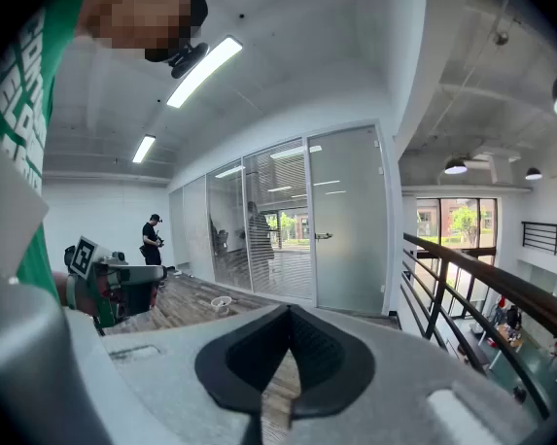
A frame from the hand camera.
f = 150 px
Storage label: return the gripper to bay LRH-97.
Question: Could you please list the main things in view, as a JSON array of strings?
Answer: ["person in black", "person in green clothing", "glass partition", "door", "door handle", "ceiling lights", "metal railing", "windows", "black gripper jaws", "wood-look floor"]

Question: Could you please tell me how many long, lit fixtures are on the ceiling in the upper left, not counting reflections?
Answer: Two

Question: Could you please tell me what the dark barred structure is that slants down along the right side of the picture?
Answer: A metal railing

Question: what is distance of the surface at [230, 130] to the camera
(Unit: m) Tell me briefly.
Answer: 2.49 meters, roughly.

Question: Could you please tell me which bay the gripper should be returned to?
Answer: Bay LRH-97

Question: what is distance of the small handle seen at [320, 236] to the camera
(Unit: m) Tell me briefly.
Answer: The small handle seen at [320, 236] sits about 1.69 meters away.

